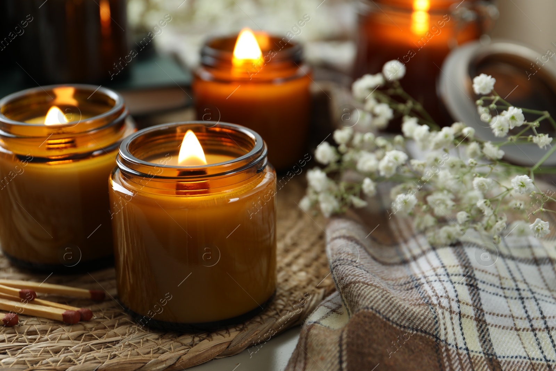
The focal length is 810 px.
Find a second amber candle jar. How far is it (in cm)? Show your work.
Location: (194, 227)
Edges: (194, 122), (194, 327)
Span in pixels = 327 - 122 = 205 px
True span ~ 8.8 cm
Distance = focal length * true span / span in pixels = 810 * 8.8 / 205 = 34.8 cm
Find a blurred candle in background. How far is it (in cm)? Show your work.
Location: (257, 90)
Edges: (212, 39), (304, 150)
Span in pixels = sqrt((304 - 212)**2 + (150 - 39)**2) = 144 px
True span ~ 8.7 cm
Distance = focal length * true span / span in pixels = 810 * 8.7 / 144 = 48.9 cm
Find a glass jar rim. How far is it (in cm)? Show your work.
Location: (190, 170)
Edges: (118, 154), (266, 150)
Span in pixels = sqrt((266 - 118)**2 + (154 - 150)**2) = 148 px
True span ~ 6.4 cm
Distance = focal length * true span / span in pixels = 810 * 6.4 / 148 = 35.0 cm
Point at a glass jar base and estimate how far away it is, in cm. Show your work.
Location: (197, 325)
Edges: (132, 317), (265, 308)
Span in pixels = sqrt((265 - 132)**2 + (317 - 308)**2) = 133 px
True span ~ 5.9 cm
Distance = focal length * true span / span in pixels = 810 * 5.9 / 133 = 35.9 cm
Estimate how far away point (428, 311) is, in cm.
35.1
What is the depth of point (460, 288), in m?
0.37
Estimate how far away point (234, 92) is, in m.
0.49
